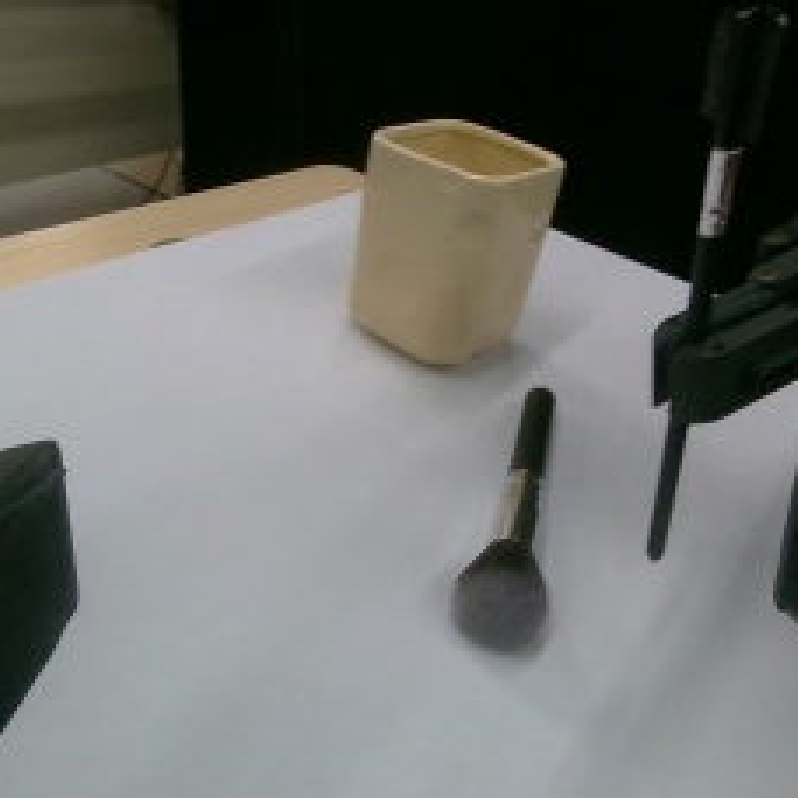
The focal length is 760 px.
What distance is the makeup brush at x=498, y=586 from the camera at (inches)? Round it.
10 inches
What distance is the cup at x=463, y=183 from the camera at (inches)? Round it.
14 inches
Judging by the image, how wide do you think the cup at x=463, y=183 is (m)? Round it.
0.09 meters
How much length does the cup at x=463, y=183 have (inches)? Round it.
5 inches
